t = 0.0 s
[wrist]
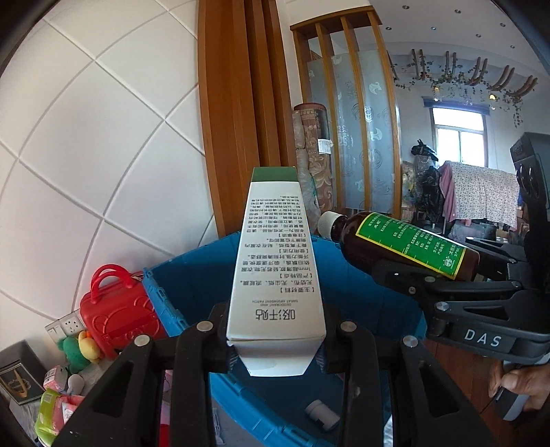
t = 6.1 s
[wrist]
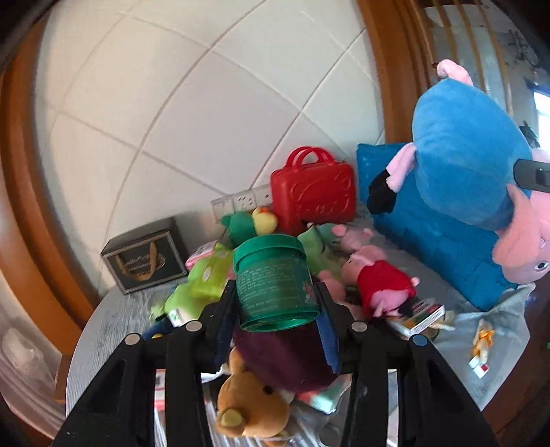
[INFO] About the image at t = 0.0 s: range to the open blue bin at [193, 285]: 56.4 cm
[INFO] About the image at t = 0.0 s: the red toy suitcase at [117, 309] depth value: 45.7 cm
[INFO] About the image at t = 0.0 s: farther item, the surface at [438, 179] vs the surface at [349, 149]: the surface at [438, 179]
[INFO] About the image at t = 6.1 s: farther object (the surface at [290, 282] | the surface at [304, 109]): the surface at [304, 109]
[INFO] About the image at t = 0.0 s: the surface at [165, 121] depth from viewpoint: 64.3 cm
